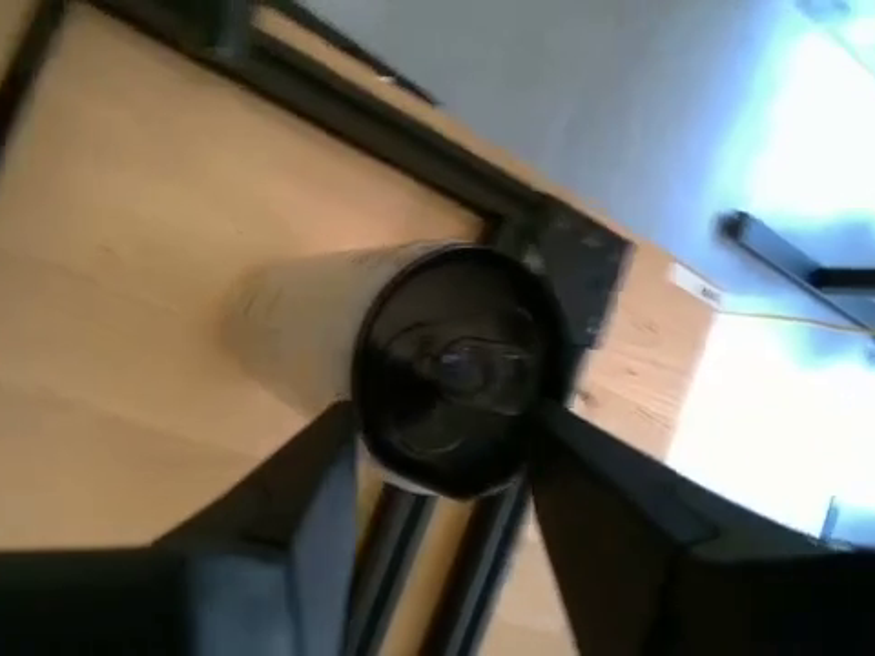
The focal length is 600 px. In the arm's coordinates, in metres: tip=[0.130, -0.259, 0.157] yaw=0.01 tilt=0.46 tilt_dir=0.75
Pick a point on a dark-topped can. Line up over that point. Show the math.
Dark-topped can: pixel (438, 365)
Going straight down, the gripper lands at: (414, 415)
Gap right in the picture: about 0.004 m
Gap up in the picture: about 0.011 m
Picture right, in the arm's axes = (cos(yaw), sin(yaw)) = (cos(0.01), sin(0.01)) = (1.000, 0.010)
Picture up, in the arm's axes = (-sin(yaw), cos(yaw)) = (-0.010, 1.000)
Move = gap right * picture right + gap up * picture up = 0.004 * (1.000, 0.010) + 0.011 * (-0.010, 1.000) = (0.004, 0.011) m
Goal = tip + move = (0.130, -0.259) + (0.004, 0.011) = (0.134, -0.248) m
Length of the move = sqrt(0.004^2 + 0.011^2) = 0.012 m
Lined up already (within 0.02 m)? 0.012 < 0.02, so yes
